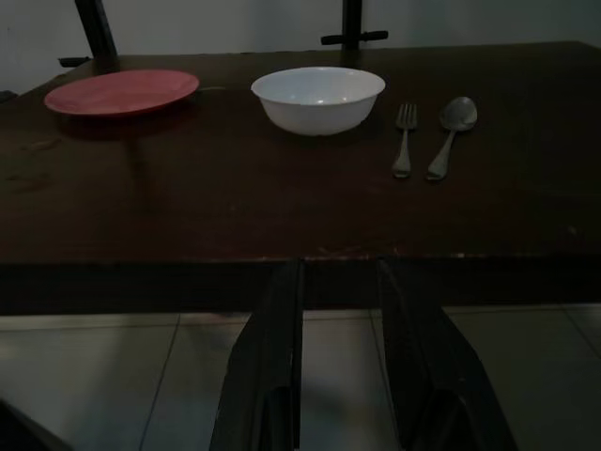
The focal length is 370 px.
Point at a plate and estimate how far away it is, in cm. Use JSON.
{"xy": [126, 93], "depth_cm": 51.8}
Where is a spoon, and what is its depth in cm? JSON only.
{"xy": [460, 115], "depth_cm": 39.9}
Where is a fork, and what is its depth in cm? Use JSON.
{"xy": [408, 113], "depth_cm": 43.2}
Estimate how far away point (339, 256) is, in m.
0.246
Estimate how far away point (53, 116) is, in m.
0.482
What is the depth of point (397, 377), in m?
0.082
